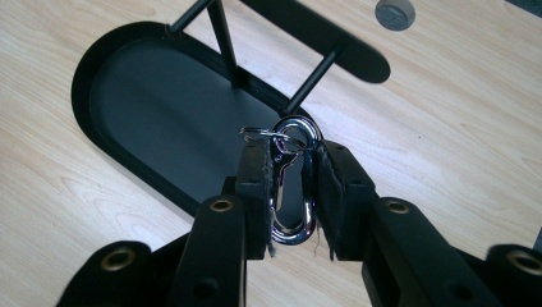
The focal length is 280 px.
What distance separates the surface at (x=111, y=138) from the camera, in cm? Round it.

The distance from the camera to the surface at (x=111, y=138) is 31 cm.

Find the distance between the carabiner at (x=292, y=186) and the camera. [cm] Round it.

Relative to the camera, the carabiner at (x=292, y=186) sits at a depth of 30 cm.

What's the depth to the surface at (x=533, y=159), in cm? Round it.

From the look of it, the surface at (x=533, y=159) is 31 cm from the camera.

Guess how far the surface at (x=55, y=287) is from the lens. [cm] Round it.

Looking through the camera, the surface at (x=55, y=287) is about 29 cm away.

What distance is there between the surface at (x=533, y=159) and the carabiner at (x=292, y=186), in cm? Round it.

The actual distance between the surface at (x=533, y=159) and the carabiner at (x=292, y=186) is close to 27 cm.

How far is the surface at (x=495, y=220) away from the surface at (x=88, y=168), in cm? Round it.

distance from the surface at (x=495, y=220) to the surface at (x=88, y=168) is roughly 45 cm

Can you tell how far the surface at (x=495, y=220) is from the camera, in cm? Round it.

The estimated depth of the surface at (x=495, y=220) from the camera is 30 cm.

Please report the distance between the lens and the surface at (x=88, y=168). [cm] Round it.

From the look of it, the surface at (x=88, y=168) is 31 cm from the camera.

